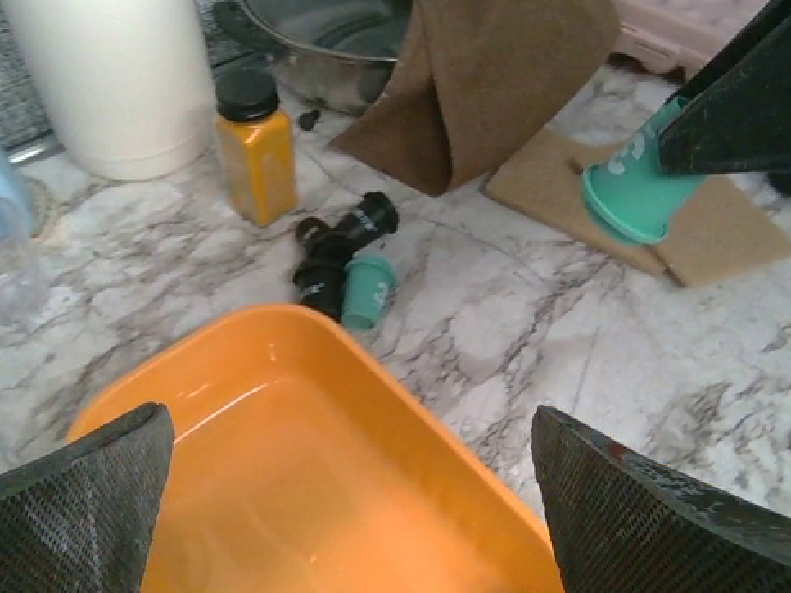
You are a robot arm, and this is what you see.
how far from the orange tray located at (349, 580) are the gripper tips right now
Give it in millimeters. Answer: 218 millimetres
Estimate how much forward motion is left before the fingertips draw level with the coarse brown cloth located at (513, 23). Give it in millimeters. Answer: 416 millimetres
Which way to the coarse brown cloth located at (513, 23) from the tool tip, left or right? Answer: Right
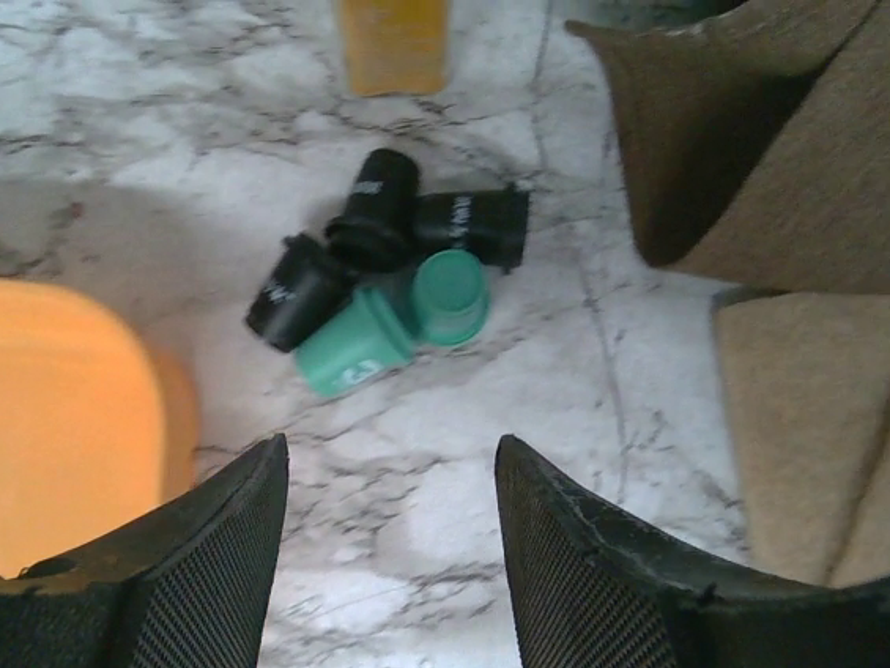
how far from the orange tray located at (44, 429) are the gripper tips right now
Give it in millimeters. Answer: 187 millimetres
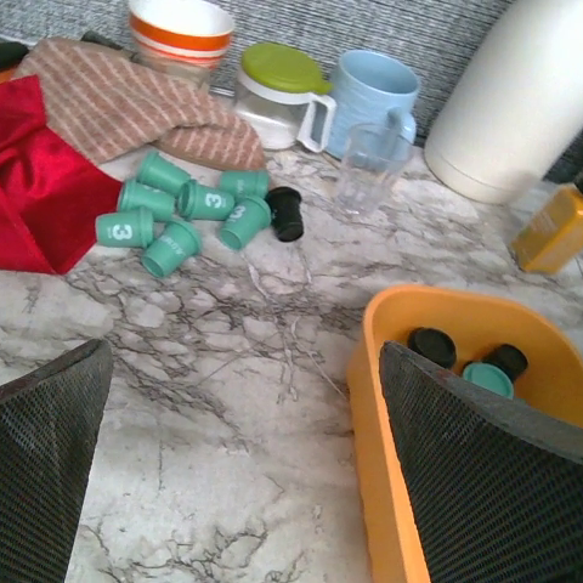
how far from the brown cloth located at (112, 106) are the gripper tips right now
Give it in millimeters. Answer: 362 millimetres
